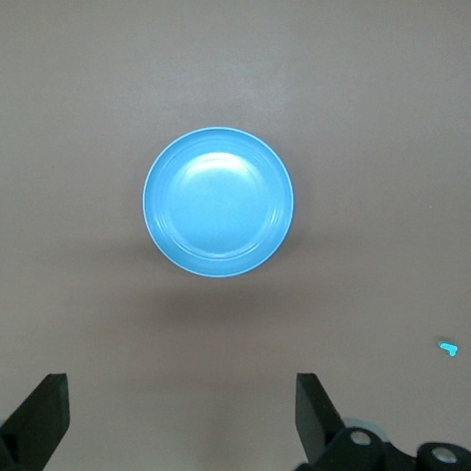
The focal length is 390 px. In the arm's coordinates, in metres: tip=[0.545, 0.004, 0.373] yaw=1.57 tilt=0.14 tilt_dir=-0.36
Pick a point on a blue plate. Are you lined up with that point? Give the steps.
Blue plate: at (219, 191)
Going straight down, the gripper lands at: (213, 221)
Offset right in the image ≈ 0.008 m
Offset up in the image ≈ 0.042 m
Image right, in the arm's axes = (cos(yaw), sin(yaw)) = (cos(1.57), sin(1.57)) = (0.001, 1.000)
Image up, in the arm's axes = (-sin(yaw), cos(yaw)) = (-1.000, 0.001)
Move = offset right × image right + offset up × image up = 0.008 × (0.001, 1.000) + 0.042 × (-1.000, 0.001) = (-0.042, 0.008) m
New position = tip + move = (0.545, 0.004) + (-0.042, 0.008) = (0.503, 0.012) m
Distance to move = √((-0.042)² + 0.008²) = 0.043 m
Lined up (within 0.02 m)? 0.043 ≥ 0.02, so no
